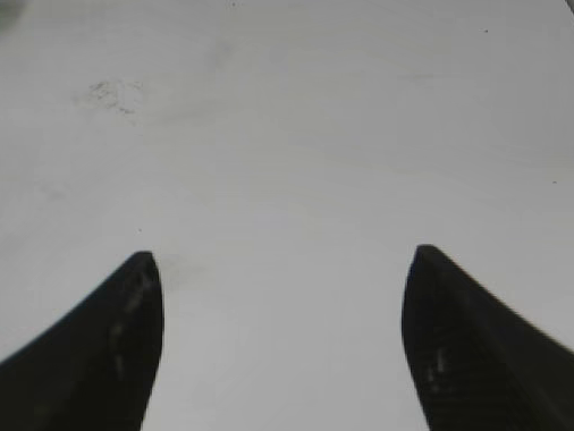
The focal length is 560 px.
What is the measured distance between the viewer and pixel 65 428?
0.219ft

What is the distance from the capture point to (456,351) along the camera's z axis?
3.80 inches

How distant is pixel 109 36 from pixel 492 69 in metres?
0.35

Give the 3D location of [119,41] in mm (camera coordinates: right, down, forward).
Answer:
(-155, -162, 510)

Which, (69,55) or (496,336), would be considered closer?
(496,336)

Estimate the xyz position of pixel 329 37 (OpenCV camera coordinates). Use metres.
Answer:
(0.039, -0.163, 0.503)

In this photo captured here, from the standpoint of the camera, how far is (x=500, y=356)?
82 mm

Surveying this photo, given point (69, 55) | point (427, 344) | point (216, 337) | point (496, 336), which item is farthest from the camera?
point (69, 55)

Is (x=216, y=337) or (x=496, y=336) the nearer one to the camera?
(x=496, y=336)

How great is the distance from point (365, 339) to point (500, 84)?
255 mm

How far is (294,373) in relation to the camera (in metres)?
0.34

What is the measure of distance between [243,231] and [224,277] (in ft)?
0.12

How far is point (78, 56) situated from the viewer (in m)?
0.50

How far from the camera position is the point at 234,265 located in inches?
14.84

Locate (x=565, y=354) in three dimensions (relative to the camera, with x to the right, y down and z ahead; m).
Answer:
(0.041, 0.020, 0.083)

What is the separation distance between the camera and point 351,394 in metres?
0.33

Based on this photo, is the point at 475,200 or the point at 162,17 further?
the point at 162,17

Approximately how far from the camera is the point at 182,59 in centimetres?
49.3

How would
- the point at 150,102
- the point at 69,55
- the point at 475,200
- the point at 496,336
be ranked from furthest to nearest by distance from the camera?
1. the point at 69,55
2. the point at 150,102
3. the point at 475,200
4. the point at 496,336

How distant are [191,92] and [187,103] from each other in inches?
0.54

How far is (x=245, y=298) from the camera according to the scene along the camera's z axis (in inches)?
14.34

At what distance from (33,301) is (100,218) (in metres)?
0.07

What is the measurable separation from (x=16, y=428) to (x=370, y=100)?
424 millimetres
